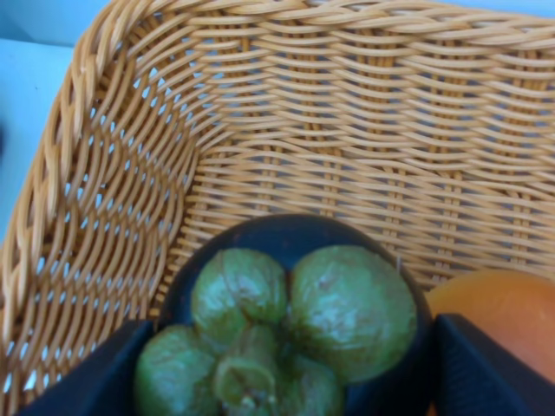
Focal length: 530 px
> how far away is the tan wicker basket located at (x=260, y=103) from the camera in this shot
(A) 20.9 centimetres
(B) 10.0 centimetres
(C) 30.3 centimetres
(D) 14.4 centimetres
(A)
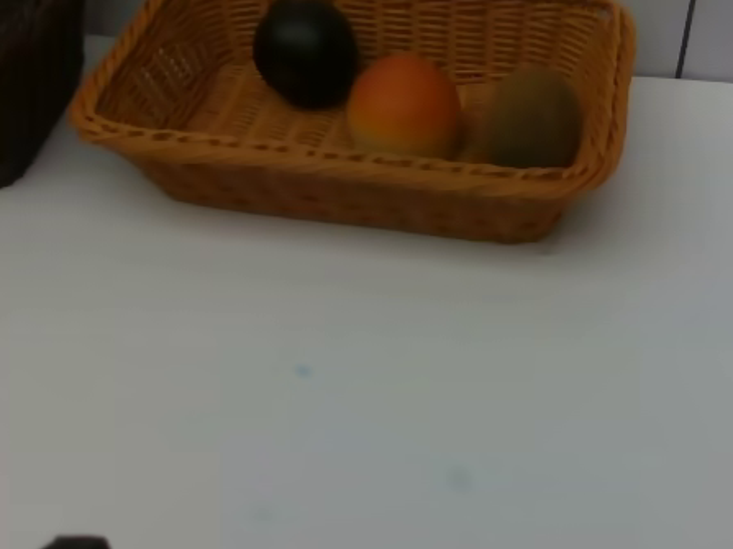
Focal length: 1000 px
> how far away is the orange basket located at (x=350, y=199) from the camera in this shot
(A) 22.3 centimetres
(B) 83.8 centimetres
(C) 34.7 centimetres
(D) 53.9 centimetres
(D)
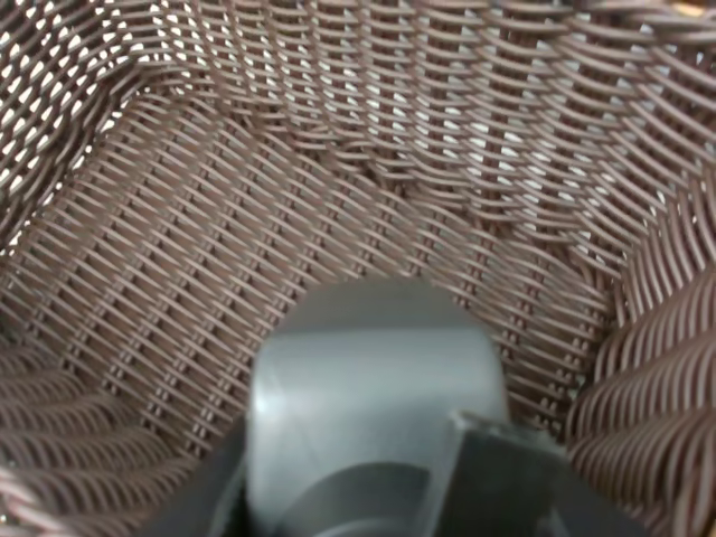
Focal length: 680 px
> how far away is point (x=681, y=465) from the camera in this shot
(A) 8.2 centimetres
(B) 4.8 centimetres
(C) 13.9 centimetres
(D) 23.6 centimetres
(C)
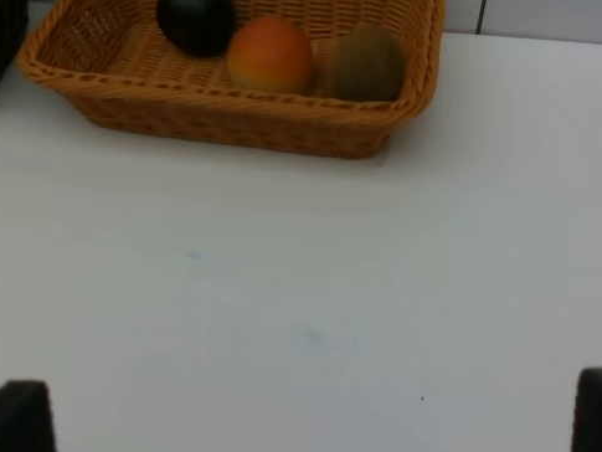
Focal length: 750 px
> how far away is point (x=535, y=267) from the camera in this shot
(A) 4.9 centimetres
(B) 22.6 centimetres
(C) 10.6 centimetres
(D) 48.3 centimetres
(D)
